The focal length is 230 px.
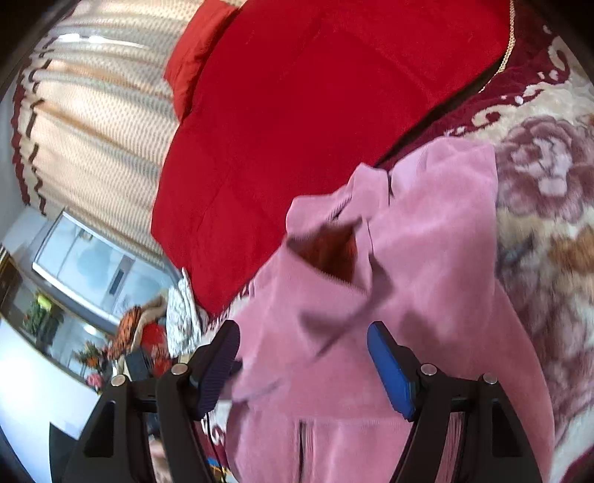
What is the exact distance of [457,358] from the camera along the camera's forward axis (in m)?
0.097

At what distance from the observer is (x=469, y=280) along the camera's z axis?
0.103 m

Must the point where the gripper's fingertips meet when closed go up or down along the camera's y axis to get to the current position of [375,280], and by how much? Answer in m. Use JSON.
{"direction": "up", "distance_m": 0.022}

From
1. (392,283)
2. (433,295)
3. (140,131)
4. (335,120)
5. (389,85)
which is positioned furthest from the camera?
(140,131)

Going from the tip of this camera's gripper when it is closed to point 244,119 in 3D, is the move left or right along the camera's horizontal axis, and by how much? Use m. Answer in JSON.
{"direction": "left", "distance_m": 0.128}

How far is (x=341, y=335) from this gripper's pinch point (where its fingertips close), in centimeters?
6.3

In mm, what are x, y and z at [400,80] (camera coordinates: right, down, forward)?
(149, -271, 237)

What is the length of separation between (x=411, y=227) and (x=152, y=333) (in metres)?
1.083

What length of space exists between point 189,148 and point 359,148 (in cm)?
51.1

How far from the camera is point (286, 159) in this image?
1.390ft

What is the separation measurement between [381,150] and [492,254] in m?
0.278

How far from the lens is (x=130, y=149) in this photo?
2.461 ft

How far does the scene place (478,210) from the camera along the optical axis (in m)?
0.108

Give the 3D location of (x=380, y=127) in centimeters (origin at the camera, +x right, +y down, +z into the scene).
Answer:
(12.3, -20.8, 29.7)

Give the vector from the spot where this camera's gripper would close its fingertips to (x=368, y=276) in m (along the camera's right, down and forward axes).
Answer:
(0.050, -0.024, 0.040)

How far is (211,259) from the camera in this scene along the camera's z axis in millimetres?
718

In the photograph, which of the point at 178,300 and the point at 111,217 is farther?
the point at 111,217

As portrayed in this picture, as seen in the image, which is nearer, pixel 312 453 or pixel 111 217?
pixel 312 453

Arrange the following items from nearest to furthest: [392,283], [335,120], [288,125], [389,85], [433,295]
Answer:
1. [433,295]
2. [392,283]
3. [389,85]
4. [335,120]
5. [288,125]

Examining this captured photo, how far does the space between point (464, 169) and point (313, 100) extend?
1.044ft

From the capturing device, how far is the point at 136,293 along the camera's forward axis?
1.168 metres

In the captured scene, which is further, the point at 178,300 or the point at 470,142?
the point at 178,300

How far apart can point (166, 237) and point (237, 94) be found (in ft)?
2.287

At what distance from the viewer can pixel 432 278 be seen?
0.401 feet

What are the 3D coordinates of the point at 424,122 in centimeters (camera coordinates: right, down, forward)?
(17.9, -20.1, 25.1)

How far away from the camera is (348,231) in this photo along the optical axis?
220 mm

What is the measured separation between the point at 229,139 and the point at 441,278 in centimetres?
53.9
